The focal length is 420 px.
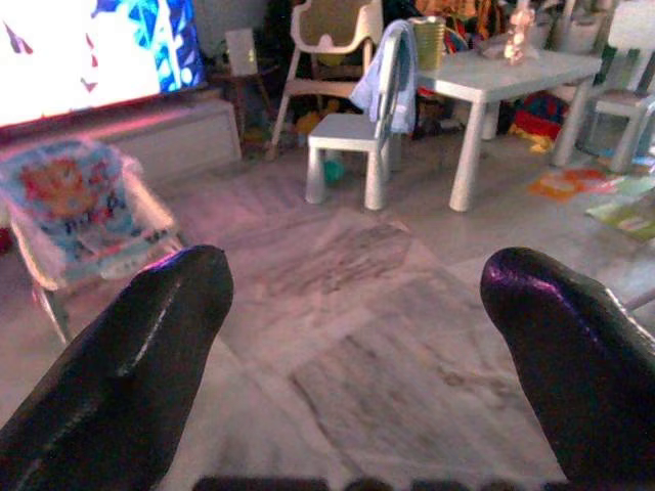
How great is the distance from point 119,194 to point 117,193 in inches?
0.43

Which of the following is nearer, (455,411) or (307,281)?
(455,411)

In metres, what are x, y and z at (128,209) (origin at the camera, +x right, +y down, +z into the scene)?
(-0.626, -0.114, 1.281)

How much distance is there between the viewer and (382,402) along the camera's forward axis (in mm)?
931

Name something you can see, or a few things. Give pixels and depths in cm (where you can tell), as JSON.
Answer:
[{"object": "marble floor", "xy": [390, 378], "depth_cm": 97.9}, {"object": "white bench", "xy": [511, 77]}]

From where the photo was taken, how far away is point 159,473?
0.072 meters

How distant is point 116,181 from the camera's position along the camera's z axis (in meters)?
1.318

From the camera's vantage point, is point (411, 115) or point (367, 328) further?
point (411, 115)

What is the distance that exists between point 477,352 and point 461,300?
188 millimetres

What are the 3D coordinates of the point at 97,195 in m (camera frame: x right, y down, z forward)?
(-0.741, -0.160, 1.315)

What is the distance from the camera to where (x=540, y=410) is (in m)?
0.087

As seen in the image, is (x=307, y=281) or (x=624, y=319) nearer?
(x=624, y=319)

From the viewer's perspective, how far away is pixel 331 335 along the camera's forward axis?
42.98 inches

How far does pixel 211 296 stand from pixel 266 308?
3.641ft

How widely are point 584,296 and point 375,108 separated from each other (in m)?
1.529

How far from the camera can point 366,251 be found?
1388mm

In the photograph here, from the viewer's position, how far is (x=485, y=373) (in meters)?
0.984

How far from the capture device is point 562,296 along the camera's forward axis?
2.99 inches
